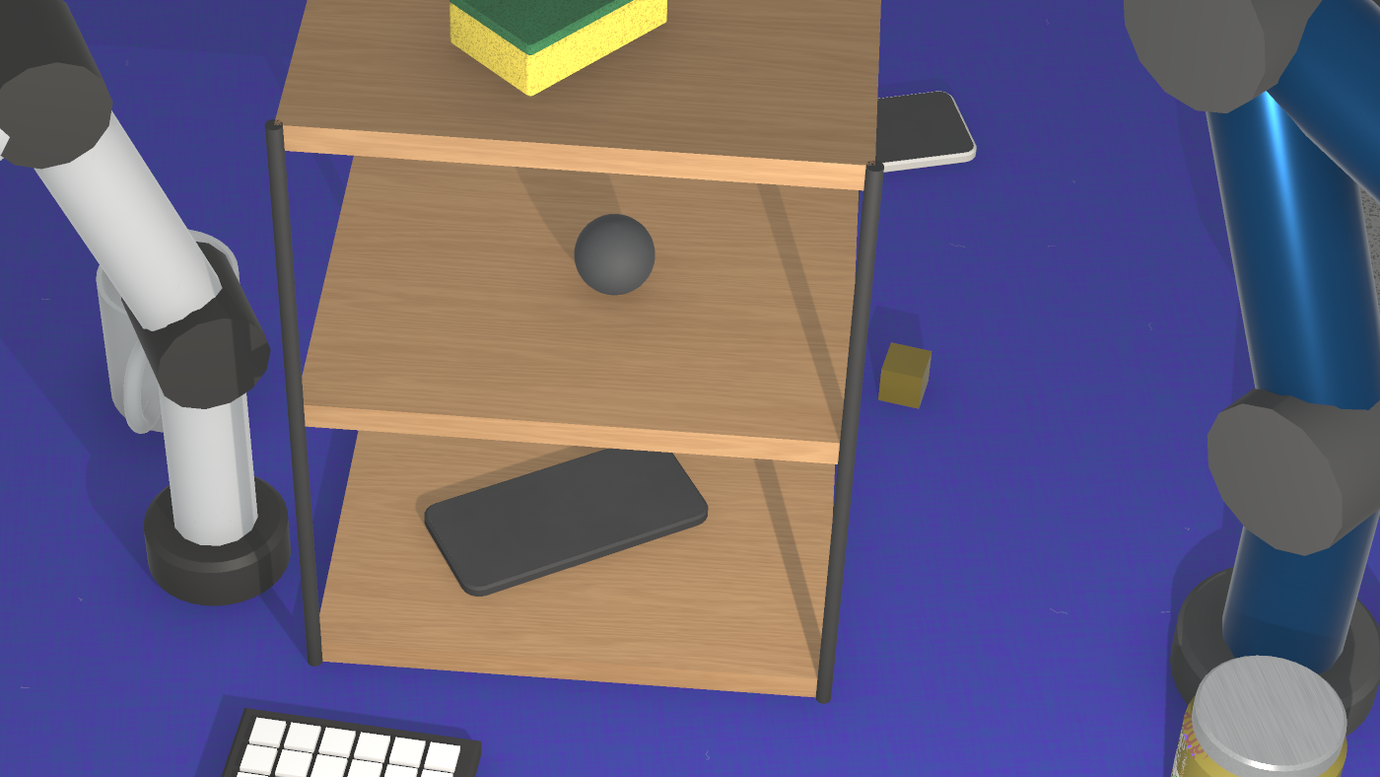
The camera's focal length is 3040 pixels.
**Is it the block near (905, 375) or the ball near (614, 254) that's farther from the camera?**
block

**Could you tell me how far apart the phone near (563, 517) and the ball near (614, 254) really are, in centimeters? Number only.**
21

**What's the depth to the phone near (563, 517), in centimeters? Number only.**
173

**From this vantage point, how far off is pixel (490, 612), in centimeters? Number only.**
169

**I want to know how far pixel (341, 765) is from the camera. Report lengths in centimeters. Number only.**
160

